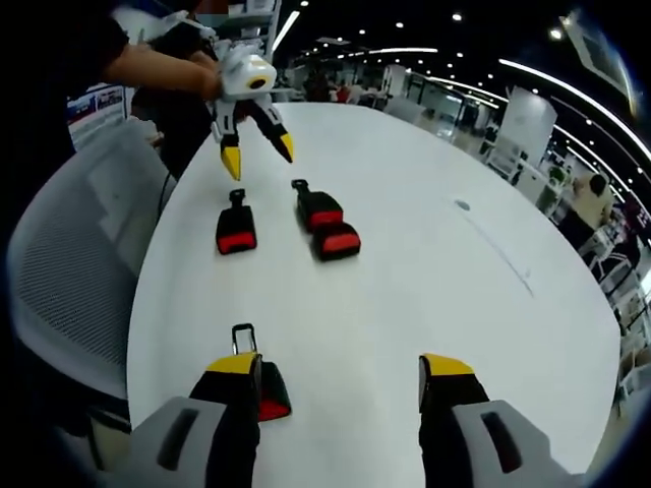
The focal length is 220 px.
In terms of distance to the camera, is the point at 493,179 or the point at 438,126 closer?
the point at 493,179

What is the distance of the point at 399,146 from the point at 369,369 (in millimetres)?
723

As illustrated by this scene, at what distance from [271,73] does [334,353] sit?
1.190 ft

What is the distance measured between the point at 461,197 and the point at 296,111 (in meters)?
1.022

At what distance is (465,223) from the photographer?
1.223 feet

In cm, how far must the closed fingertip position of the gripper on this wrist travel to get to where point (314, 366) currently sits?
6.6

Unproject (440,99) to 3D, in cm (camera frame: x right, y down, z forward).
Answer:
(294.3, -415.8, 421.0)

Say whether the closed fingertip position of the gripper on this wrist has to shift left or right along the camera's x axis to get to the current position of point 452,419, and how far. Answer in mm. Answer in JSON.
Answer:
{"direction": "right", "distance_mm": 35}

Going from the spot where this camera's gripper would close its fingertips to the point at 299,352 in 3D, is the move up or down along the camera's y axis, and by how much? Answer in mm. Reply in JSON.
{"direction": "down", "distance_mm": 30}

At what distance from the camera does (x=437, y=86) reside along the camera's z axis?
4.066m

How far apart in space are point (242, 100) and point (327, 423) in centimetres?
42.3

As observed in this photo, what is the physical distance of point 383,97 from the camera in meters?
4.478

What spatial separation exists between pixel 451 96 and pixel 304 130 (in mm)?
5964

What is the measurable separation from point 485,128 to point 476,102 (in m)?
0.796

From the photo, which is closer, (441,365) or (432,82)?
(441,365)

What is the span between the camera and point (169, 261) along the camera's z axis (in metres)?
0.229

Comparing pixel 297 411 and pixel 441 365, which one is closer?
pixel 441 365

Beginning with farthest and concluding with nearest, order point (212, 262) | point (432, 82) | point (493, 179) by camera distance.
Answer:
point (432, 82)
point (493, 179)
point (212, 262)

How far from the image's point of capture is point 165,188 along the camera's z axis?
342 mm

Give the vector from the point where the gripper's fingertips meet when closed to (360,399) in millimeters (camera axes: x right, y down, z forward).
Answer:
(20, 66, 30)

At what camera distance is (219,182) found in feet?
1.236

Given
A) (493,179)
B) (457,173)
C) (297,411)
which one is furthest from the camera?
(493,179)

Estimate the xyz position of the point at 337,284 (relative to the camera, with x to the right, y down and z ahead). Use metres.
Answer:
(0.005, 0.036, 0.241)

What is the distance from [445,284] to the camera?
0.844 feet

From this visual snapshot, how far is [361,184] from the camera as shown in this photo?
416mm

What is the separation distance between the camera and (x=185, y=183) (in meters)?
0.372

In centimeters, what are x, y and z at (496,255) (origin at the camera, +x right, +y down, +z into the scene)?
(30.5, 0.7, 31.6)
